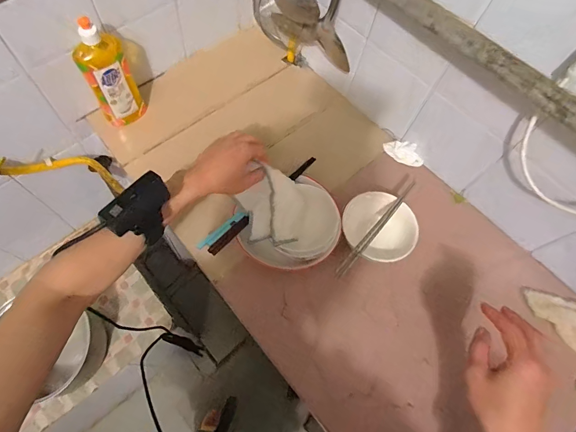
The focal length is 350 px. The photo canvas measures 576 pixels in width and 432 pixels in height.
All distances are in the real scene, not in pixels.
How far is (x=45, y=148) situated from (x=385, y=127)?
0.696 metres

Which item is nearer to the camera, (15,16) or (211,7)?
(15,16)

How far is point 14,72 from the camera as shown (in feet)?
1.788

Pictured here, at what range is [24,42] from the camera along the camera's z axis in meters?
0.526

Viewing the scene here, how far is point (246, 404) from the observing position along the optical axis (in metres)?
1.193

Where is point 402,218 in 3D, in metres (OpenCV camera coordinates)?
(0.185, 0.004, 0.601)

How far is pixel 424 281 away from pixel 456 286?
0.054m

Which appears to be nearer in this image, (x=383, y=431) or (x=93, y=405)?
(x=383, y=431)

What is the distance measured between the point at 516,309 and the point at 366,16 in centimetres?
54.5

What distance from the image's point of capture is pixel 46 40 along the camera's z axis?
1.795 feet

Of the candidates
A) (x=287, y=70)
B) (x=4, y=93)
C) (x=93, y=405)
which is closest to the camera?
(x=4, y=93)

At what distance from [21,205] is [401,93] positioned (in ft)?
2.831

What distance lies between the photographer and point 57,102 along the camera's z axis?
63.5 centimetres

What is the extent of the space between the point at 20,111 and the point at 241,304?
53.2 cm

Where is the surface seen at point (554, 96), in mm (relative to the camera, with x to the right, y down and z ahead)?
(290, -131, 421)

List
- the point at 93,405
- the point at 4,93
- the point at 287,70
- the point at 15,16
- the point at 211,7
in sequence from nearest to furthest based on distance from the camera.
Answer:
the point at 15,16
the point at 4,93
the point at 211,7
the point at 287,70
the point at 93,405

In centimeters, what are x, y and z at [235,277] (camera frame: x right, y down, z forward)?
(-9.0, 10.4, 59.0)

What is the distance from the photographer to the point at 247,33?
827 mm

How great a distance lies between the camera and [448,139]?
0.653m

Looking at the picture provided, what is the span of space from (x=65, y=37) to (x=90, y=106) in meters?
0.157

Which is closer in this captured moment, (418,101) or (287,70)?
(418,101)

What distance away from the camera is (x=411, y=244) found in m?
0.591

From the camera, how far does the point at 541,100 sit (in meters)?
0.427
